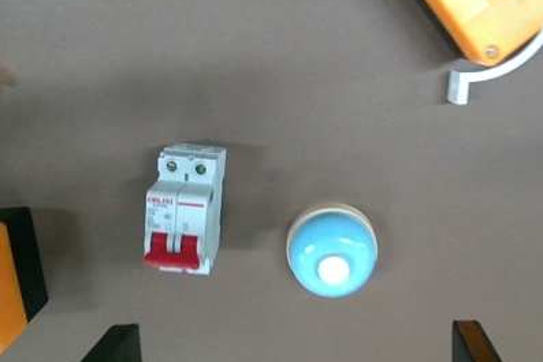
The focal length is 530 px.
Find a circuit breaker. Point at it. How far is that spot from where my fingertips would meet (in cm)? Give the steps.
Where the fingertips would meet: at (296, 332), depth ≈ 16.4 cm
Circuit breaker: at (183, 202), depth ≈ 30.9 cm
Ahead = object depth − fingertip depth = 30.9 − 16.4 = 14.5 cm
Right of the fingertips ≈ -7.5 cm
Down from the fingertips ≈ -2.3 cm
Total distance = √(ahead² + right² + down²) = √(14.5² + (-7.5)² + (-2.3)²) = 16.5 cm
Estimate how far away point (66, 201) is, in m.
0.373
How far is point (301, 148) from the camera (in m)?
0.371
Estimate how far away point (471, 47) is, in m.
0.300
